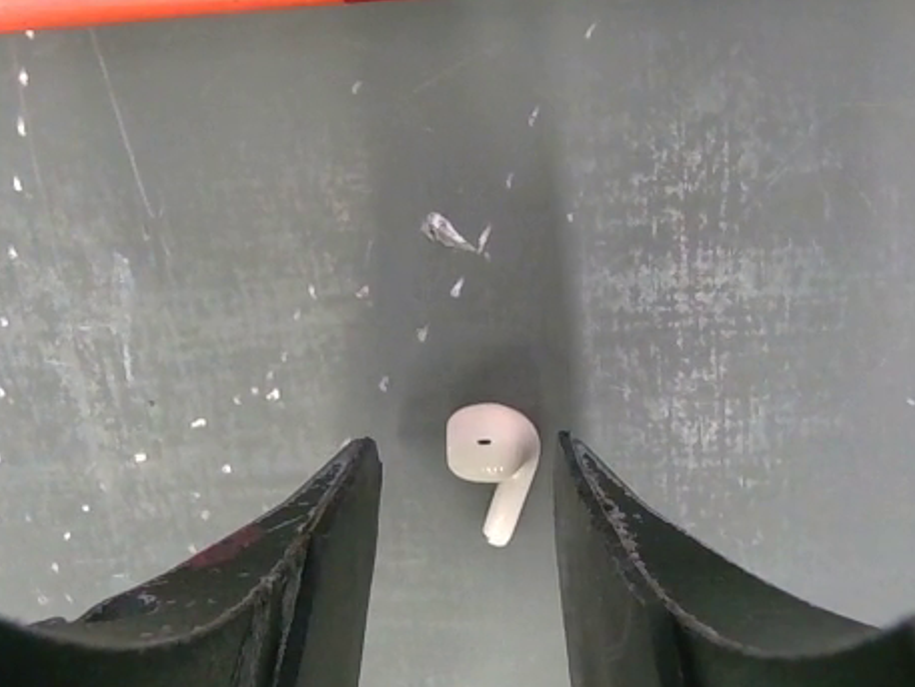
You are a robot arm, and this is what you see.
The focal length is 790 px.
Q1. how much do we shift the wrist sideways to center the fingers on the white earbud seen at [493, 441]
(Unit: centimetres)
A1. 0.5 to the right

